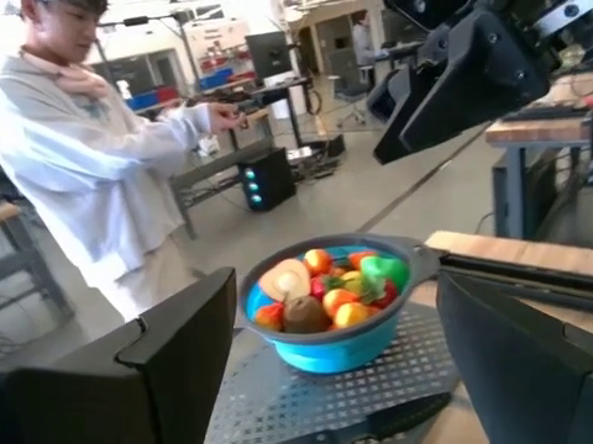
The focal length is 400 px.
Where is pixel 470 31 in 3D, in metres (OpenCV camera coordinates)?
(0.093, -0.102, 0.211)

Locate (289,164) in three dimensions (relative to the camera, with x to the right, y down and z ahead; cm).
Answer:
(-6.5, -55.8, 390.6)

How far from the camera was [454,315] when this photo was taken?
0.10m

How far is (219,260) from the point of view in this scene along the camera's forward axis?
3.08 meters

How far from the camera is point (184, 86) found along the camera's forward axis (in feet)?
14.56

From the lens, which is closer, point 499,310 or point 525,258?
point 499,310

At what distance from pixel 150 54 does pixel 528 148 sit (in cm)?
392.2

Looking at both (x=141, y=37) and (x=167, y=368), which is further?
(x=141, y=37)

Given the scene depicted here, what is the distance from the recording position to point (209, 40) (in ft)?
14.54

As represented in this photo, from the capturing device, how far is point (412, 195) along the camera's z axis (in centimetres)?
331.7

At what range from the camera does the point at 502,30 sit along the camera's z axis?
203 mm

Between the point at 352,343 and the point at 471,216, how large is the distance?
2.65 meters

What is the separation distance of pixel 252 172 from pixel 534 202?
2.35 m

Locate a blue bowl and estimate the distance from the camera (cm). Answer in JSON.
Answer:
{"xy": [332, 348], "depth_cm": 36.9}

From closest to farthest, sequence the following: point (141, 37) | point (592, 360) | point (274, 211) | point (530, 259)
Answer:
1. point (592, 360)
2. point (530, 259)
3. point (274, 211)
4. point (141, 37)

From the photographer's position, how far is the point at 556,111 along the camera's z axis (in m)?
1.50

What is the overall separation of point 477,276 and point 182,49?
175.63 inches

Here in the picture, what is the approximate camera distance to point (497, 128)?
5.083ft
